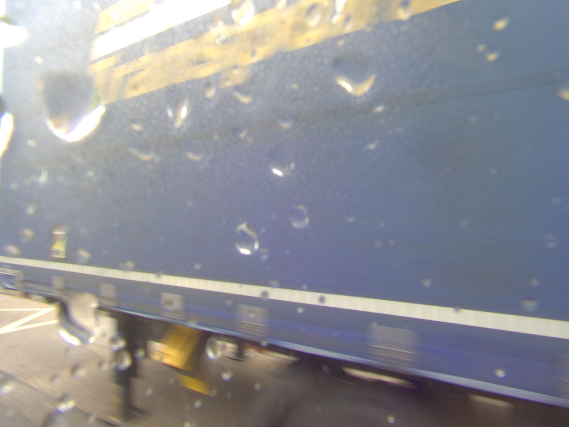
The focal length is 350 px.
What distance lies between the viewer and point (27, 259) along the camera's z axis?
2606mm

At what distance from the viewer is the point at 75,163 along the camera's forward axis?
92.0 inches

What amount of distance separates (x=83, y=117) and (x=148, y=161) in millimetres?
740

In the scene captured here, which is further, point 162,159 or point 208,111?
point 162,159

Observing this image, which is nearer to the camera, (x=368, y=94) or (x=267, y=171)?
(x=368, y=94)

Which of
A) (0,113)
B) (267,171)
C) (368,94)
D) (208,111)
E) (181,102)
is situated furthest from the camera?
(0,113)

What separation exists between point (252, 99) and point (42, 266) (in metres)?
2.00

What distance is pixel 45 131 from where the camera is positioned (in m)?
2.51

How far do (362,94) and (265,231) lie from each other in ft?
2.03

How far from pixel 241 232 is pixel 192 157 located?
0.40 m

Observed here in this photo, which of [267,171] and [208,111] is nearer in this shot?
[267,171]

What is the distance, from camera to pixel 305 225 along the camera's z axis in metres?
1.30

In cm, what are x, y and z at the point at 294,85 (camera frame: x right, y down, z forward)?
(4, -48, 136)

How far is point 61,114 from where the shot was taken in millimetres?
2401

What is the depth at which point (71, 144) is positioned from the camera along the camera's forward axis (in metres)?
2.35

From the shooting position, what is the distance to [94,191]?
2206 millimetres

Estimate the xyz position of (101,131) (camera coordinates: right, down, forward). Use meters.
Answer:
(-1.17, -0.50, 2.20)

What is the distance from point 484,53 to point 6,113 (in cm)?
349

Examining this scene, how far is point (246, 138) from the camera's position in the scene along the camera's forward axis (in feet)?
4.95

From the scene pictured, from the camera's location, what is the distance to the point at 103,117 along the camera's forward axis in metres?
2.17

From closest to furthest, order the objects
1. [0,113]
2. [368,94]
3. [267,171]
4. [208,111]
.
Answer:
[368,94]
[267,171]
[208,111]
[0,113]

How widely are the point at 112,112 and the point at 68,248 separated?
0.93 meters

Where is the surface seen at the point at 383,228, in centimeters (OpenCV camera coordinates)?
(36, 5, 128)
